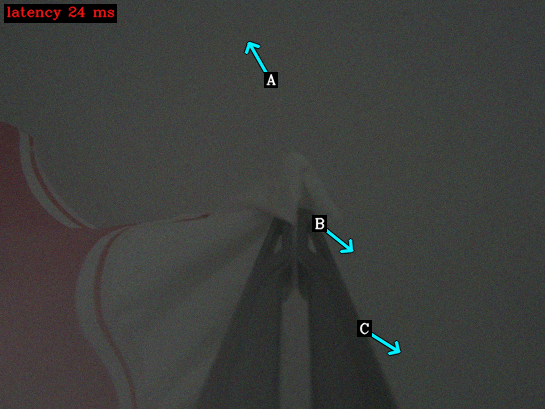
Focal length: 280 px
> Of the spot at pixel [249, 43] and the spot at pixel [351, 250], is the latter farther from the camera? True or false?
true
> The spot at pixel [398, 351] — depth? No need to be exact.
37 cm
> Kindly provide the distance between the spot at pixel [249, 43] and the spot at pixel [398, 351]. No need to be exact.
44 cm
